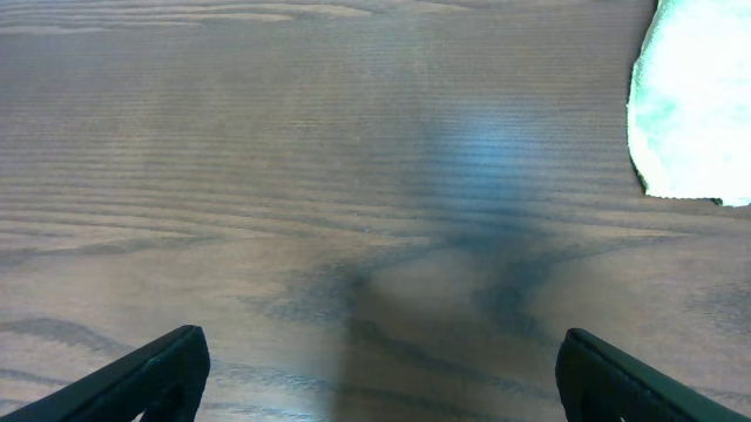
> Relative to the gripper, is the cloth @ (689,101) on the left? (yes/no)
no
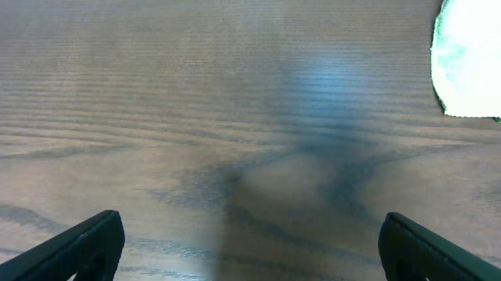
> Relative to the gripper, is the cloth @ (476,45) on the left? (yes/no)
no
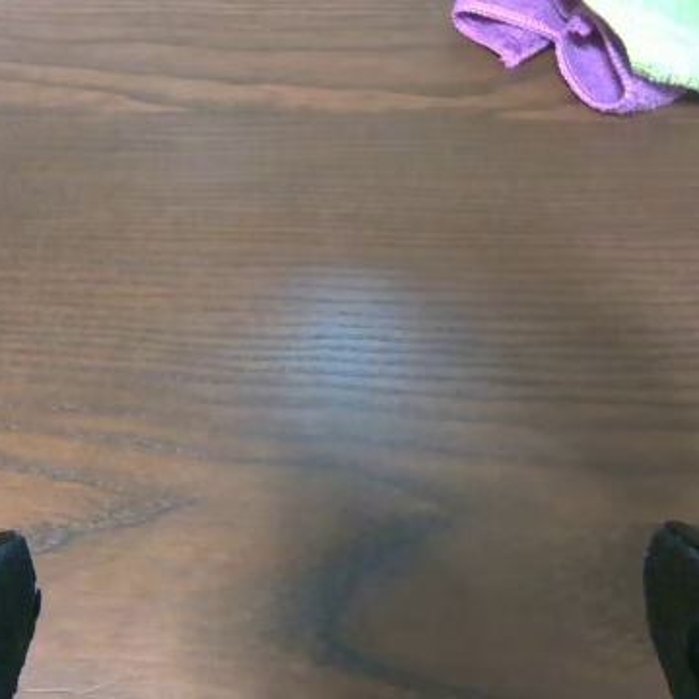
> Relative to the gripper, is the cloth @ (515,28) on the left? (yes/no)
no
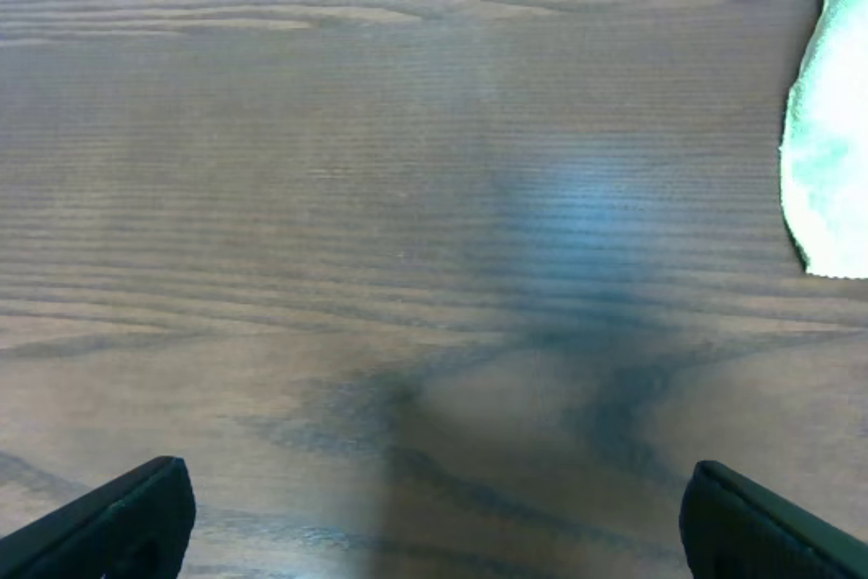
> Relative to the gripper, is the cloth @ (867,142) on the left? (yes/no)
no
